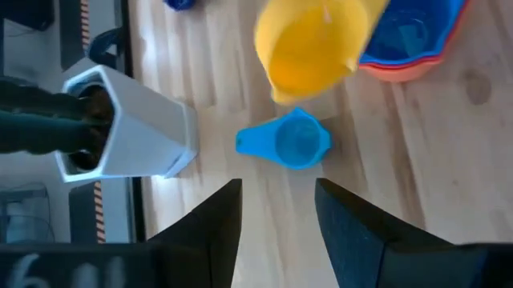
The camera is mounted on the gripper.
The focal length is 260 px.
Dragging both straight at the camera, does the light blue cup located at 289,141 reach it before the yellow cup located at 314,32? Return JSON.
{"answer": "no"}

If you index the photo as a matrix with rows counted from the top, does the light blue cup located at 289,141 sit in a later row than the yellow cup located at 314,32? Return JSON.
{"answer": "yes"}

